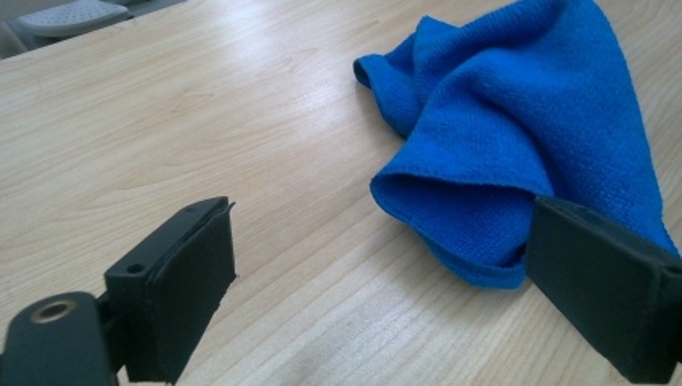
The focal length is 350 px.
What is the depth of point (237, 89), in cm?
26.9
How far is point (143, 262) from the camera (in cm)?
6.5
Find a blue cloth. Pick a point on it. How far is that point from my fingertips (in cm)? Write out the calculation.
Where the fingertips would meet: at (371, 216), depth: about 11.4 cm
Blue cloth: at (502, 92), depth: about 15.0 cm
Forward = object depth - fingertip depth = 15.0 - 11.4 = 3.6 cm
Right of the fingertips: about 6.0 cm
Down from the fingertips: about -5.1 cm
Total distance = sqrt(forward^2 + right^2 + down^2) = sqrt(3.6^2 + 6.0^2 + (-5.1)^2) = 8.7 cm
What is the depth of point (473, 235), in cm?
14.2
